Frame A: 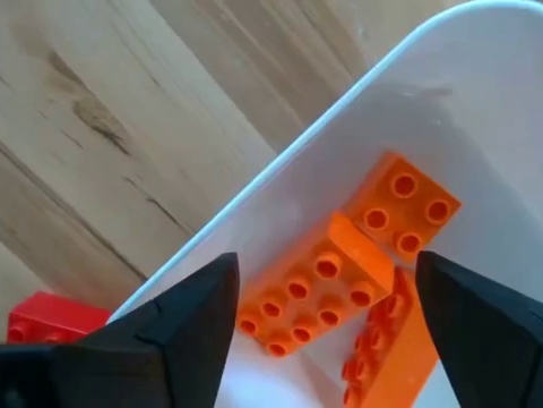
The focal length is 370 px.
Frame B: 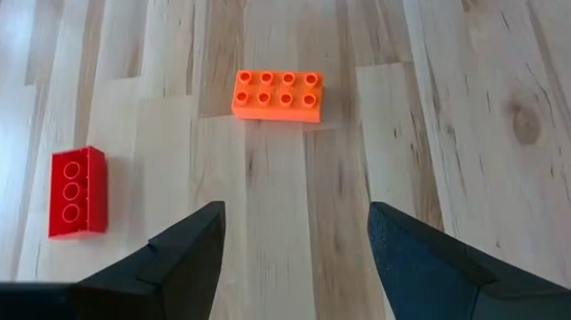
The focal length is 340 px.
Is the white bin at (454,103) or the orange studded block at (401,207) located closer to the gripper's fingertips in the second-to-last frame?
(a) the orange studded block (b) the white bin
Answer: (a)
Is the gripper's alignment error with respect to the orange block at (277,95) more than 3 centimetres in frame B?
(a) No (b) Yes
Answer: (a)
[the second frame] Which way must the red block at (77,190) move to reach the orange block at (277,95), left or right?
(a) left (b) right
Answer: (b)
